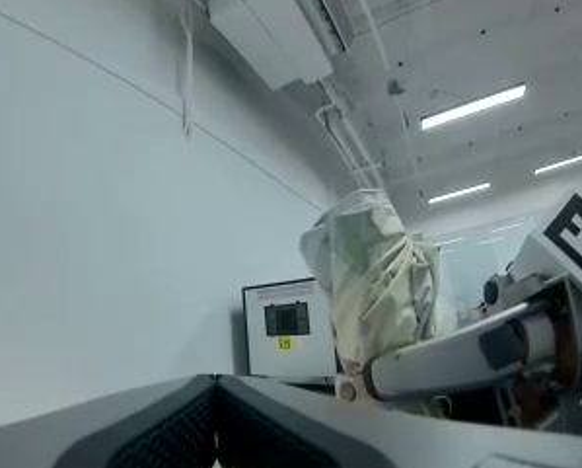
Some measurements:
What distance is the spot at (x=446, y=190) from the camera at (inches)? 242.7 inches
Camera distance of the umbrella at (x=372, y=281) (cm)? 19.7 centimetres
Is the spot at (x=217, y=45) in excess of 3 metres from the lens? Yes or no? no
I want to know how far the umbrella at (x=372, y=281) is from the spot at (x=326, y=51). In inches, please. 92.8 inches
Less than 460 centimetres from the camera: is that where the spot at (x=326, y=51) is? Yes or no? yes
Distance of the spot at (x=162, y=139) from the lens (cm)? 121.6 centimetres
